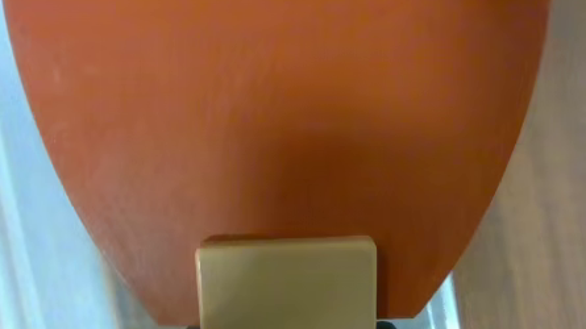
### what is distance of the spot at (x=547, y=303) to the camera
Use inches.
12.3 inches

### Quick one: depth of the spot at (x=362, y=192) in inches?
3.0 inches

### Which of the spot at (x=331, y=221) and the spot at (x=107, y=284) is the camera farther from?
the spot at (x=107, y=284)

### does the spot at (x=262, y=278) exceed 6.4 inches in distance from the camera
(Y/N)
N

